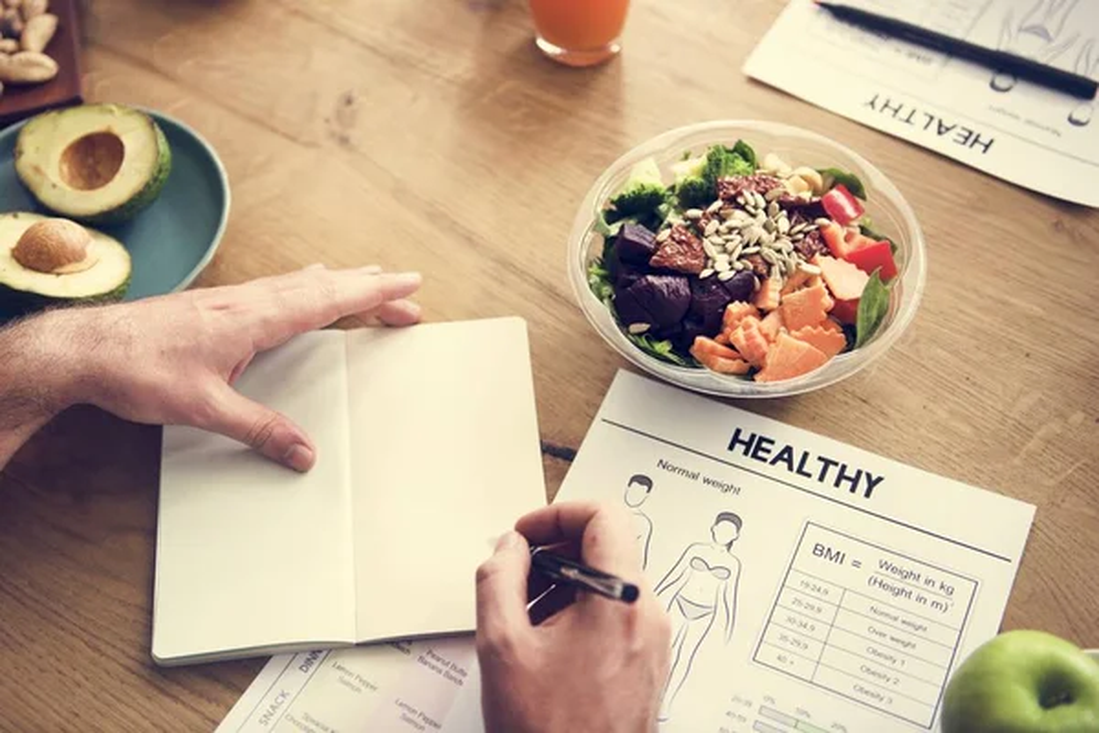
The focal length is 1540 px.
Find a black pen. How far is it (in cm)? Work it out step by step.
Location: (583, 576)
Endpoints: (532, 556), (636, 596)
Apparent size = sqrt((636 - 532)^2 + (596 - 556)^2) = 111 px
True size: about 4.6 cm
Depth = focal length * true size / apparent size = 1540 * 4.6 / 111 = 63.8 cm
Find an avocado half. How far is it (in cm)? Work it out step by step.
Location: (94, 162)
Endpoints: (15, 156), (171, 167)
Apparent size = sqrt((171 - 15)^2 + (167 - 156)^2) = 156 px
True size: about 8.2 cm
Depth = focal length * true size / apparent size = 1540 * 8.2 / 156 = 80.9 cm
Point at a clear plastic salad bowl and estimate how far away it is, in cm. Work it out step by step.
Location: (792, 154)
Endpoints: (572, 239), (924, 257)
Apparent size = sqrt((924 - 572)^2 + (257 - 239)^2) = 352 px
True size: about 17.8 cm
Depth = focal length * true size / apparent size = 1540 * 17.8 / 352 = 77.9 cm
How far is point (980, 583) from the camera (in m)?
0.69
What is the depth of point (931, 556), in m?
0.70
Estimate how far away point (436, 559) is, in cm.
71.2
